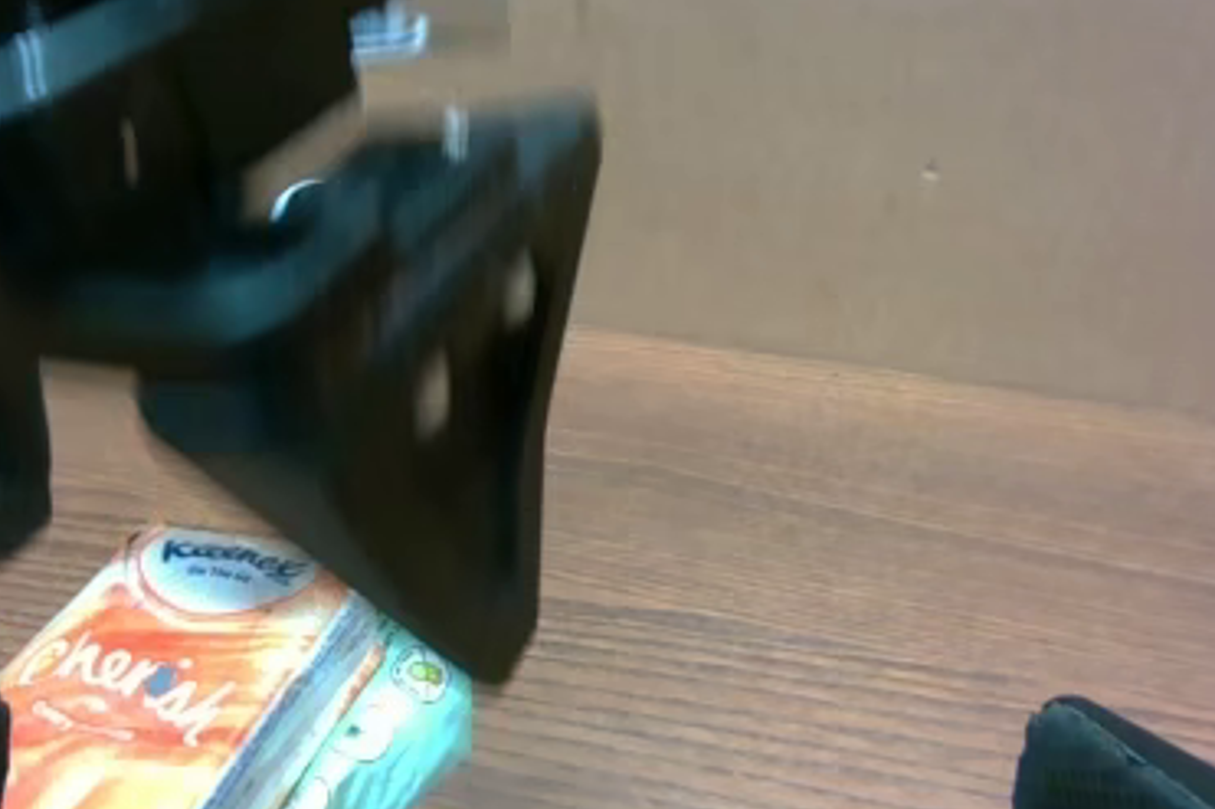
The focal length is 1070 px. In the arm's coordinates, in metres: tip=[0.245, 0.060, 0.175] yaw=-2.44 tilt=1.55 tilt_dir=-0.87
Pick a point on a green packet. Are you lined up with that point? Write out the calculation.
Green packet: pixel (404, 735)
Spot straight below the gripper: below the image
Offset right in the image ≈ -0.019 m
Offset up in the image ≈ 0.081 m
Image right, in the arm's axes = (cos(yaw), sin(yaw)) = (cos(-2.44), sin(-2.44)) = (-0.764, -0.645)
Image up, in the arm's axes = (-sin(yaw), cos(yaw)) = (0.645, -0.764)
Move = offset right × image right + offset up × image up = -0.019 × (-0.764, -0.645) + 0.081 × (0.645, -0.764) = (0.067, -0.050) m
New position = tip + move = (0.245, 0.060) + (0.067, -0.050) = (0.312, 0.010) m
Length of the move = √(0.067² + (-0.050)²) = 0.084 m
Lined up (within 0.02 m)? 0.084 ≥ 0.02, so no
